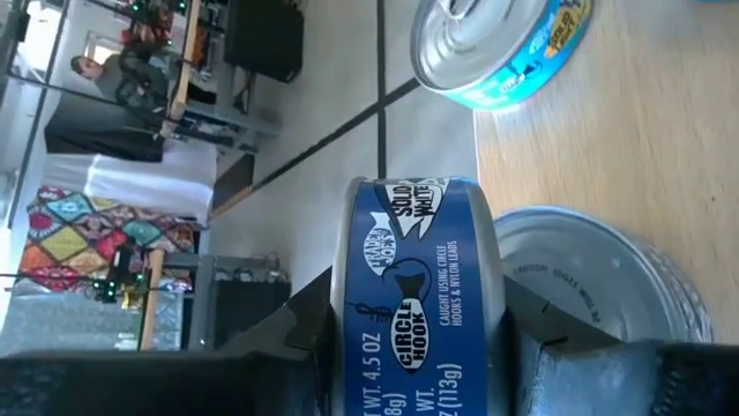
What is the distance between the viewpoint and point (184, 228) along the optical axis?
15.328 ft

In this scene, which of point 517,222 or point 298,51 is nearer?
point 517,222

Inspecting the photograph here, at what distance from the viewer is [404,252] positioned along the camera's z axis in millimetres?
80

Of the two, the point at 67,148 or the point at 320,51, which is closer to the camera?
the point at 320,51

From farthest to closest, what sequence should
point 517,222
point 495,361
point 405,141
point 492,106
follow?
point 405,141 > point 492,106 > point 517,222 > point 495,361

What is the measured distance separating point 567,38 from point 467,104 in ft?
0.174

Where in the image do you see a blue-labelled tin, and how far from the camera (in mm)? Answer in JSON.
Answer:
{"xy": [412, 288], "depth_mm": 76}

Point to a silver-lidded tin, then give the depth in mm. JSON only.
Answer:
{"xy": [589, 288], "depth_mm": 117}

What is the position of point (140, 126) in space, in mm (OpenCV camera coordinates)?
(-2220, -812, 3554)

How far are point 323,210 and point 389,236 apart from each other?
2376mm

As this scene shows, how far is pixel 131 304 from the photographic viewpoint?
2471 millimetres

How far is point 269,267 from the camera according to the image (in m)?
2.871

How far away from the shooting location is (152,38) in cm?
316.6

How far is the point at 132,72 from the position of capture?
3053 millimetres

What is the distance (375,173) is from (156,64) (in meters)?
2.352

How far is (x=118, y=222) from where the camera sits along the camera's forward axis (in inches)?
165.28

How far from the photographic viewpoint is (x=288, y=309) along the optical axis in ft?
0.237

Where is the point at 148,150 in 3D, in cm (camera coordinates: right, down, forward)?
(-238.9, -64.6, 396.6)

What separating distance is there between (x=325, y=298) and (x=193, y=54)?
3.528 metres
